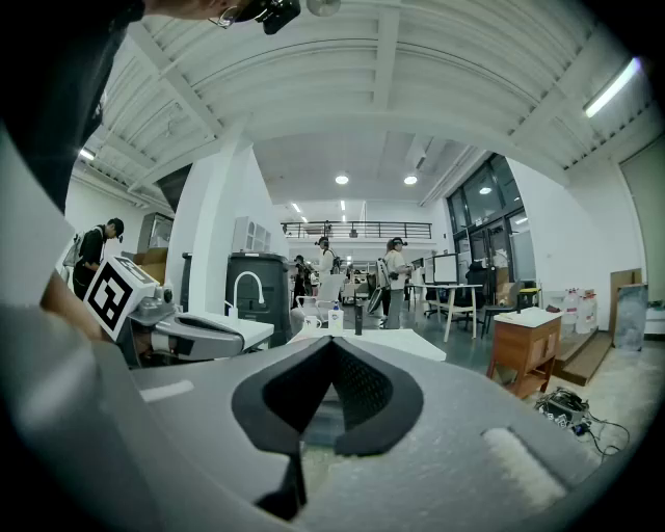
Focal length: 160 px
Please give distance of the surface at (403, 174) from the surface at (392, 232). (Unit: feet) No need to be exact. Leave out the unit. 8
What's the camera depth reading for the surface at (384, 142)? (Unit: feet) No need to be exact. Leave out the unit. 14
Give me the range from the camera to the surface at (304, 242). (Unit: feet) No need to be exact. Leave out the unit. 19
